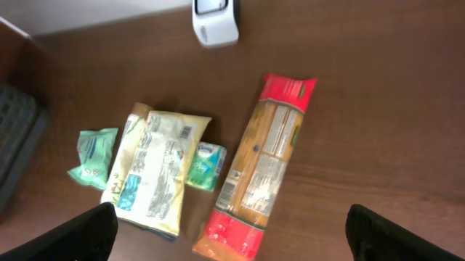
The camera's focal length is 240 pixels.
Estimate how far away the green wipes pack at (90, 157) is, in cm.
50.2
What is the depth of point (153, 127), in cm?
43.3
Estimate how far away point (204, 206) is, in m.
0.390
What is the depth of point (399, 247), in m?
0.066
